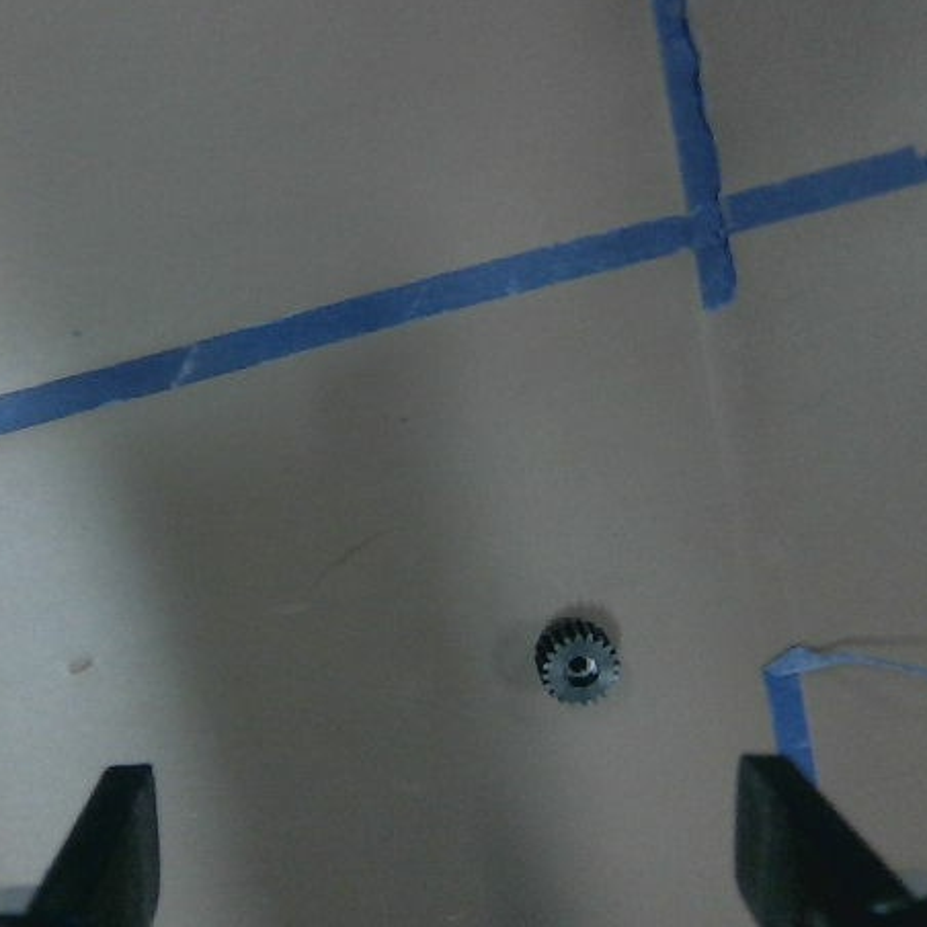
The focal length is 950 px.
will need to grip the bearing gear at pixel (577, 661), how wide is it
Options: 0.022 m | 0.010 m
0.022 m
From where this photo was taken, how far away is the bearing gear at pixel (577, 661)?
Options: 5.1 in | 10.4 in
10.4 in
